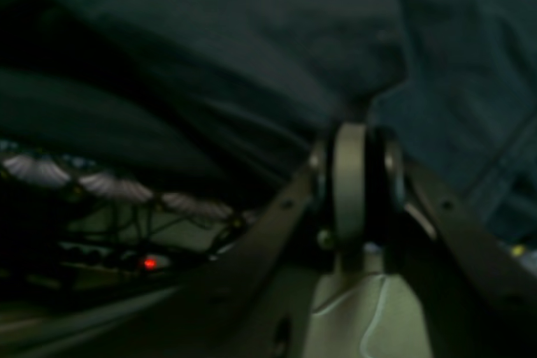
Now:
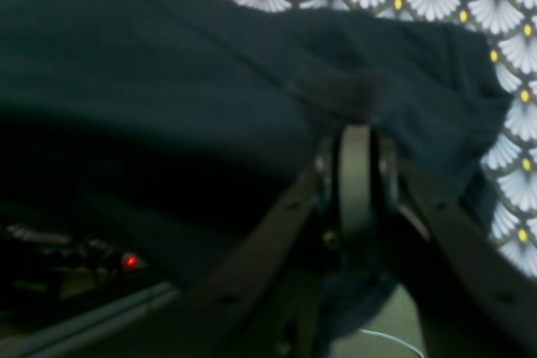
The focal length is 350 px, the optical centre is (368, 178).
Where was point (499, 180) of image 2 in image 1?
out of view
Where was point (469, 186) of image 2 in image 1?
out of view
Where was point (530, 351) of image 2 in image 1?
on the gripper
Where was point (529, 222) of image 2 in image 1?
out of view
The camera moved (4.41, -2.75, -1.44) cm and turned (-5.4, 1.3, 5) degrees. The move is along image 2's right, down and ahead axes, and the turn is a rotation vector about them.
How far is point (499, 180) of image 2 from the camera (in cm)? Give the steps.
In image 1: out of view, so can't triangulate
Depth by eye ≈ 19.5 cm
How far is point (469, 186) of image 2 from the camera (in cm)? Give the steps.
In image 1: out of view, so can't triangulate
Depth by eye ≈ 18.4 cm
